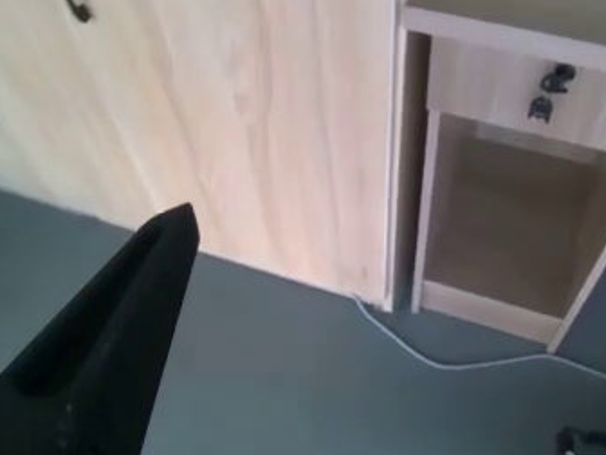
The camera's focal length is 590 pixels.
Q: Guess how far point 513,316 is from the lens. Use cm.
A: About 108.5 cm.
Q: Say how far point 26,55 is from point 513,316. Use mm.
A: 929 mm or so.
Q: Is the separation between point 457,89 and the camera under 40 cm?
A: No.
